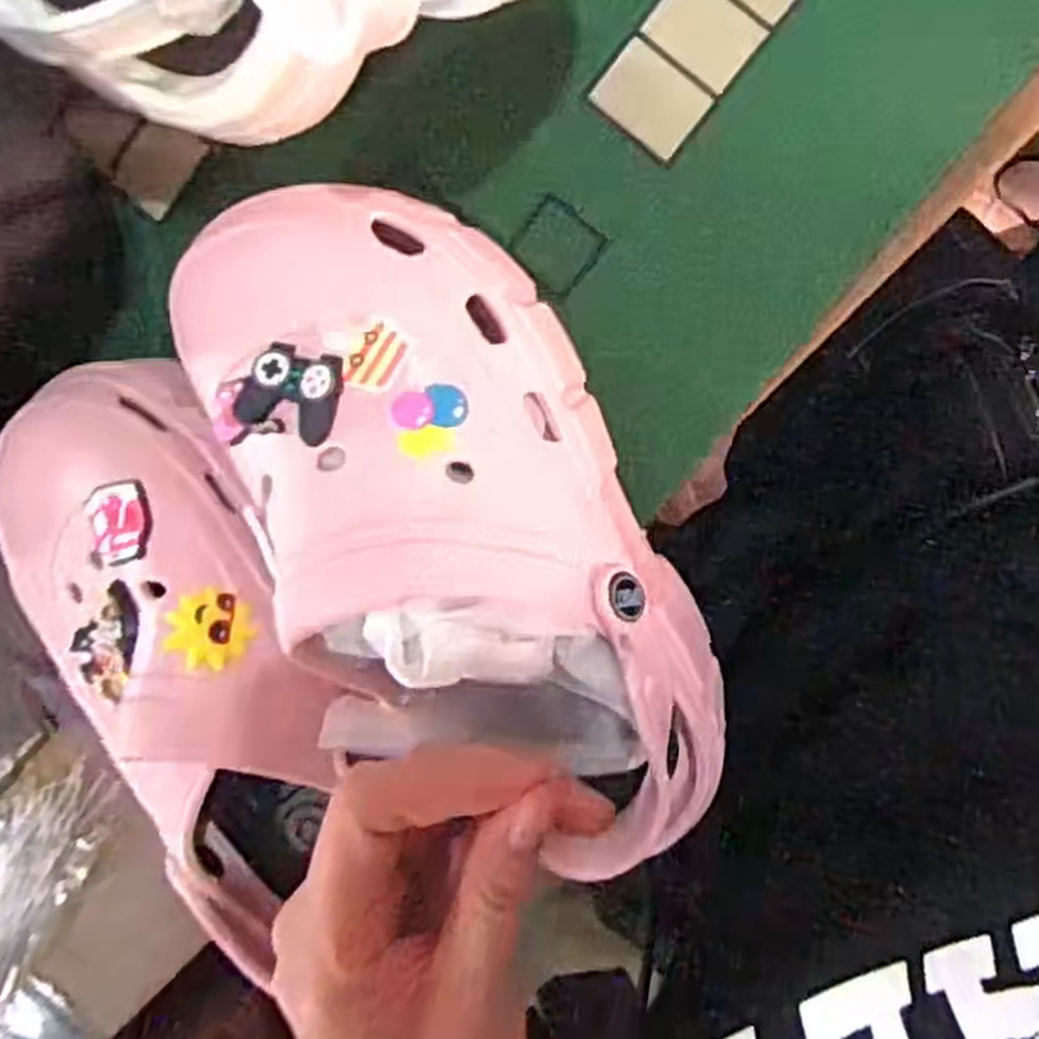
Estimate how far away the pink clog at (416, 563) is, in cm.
30.1
